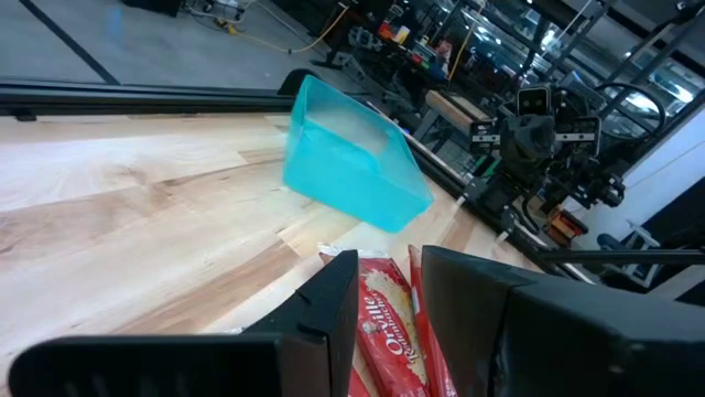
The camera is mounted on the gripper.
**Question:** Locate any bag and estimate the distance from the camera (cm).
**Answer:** (388, 320), 31.6 cm

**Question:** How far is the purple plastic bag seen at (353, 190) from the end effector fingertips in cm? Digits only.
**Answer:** Purple plastic bag not found.

